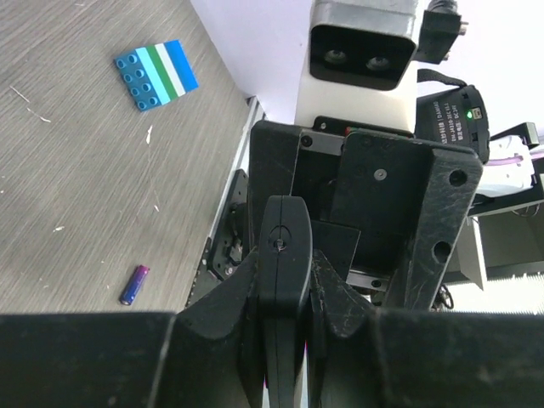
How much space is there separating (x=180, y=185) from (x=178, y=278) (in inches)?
4.70

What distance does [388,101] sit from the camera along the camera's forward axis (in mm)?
172

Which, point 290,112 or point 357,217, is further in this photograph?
point 290,112

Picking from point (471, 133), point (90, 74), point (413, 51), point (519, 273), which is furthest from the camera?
point (519, 273)

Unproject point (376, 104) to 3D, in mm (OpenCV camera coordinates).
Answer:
(50, -47, 173)

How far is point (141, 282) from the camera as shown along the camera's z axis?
1.247 ft

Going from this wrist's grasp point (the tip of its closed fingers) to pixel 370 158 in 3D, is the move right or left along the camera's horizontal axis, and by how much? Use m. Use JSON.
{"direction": "right", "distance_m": 0.040}

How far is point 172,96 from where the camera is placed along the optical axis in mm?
449

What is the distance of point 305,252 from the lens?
9.1 centimetres

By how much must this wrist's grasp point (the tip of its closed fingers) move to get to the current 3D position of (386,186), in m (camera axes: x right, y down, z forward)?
(0.049, -0.027, 0.019)

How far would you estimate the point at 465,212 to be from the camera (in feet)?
0.507

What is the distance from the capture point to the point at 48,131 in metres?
0.328

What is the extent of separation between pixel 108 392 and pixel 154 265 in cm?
40.1

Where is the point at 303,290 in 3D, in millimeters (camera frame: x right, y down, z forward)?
(7, 20, 84)

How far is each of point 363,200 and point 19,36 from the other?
330mm

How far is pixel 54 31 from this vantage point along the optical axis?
0.354 m

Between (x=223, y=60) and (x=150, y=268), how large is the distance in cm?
44.7

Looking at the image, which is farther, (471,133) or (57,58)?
(57,58)

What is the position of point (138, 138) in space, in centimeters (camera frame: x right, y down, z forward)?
(-15.2, -7.6, 42.9)

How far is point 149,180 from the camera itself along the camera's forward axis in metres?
0.430

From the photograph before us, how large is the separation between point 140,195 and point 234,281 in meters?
0.344

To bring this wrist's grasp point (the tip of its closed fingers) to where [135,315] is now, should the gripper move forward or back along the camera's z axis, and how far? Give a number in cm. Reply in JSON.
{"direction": "back", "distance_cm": 11.4}

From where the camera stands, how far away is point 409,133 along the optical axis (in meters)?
0.176

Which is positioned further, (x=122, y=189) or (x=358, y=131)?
(x=122, y=189)

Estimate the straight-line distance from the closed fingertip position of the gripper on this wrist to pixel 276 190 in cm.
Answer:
2.9

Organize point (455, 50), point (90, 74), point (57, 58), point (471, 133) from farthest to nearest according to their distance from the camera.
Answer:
point (455, 50), point (90, 74), point (57, 58), point (471, 133)

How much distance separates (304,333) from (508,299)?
4.691 m
